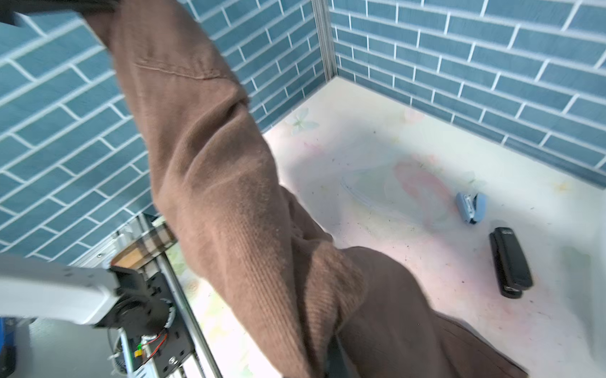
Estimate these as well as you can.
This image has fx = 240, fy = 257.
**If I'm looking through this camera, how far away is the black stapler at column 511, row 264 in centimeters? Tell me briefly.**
36.8 cm, roughly.

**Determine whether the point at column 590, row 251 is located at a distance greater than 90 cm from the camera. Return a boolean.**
False

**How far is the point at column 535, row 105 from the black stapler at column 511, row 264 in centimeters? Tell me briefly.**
Somewhere around 31.5 cm.

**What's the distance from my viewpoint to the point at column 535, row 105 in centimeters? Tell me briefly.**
It's roughly 46.6 cm from the lens.

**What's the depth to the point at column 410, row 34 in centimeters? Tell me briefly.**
Looks like 59.8 cm.

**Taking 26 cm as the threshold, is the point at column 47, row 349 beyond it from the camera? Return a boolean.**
True

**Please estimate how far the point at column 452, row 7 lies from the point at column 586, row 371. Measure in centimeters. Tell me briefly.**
Approximately 61.7 cm.

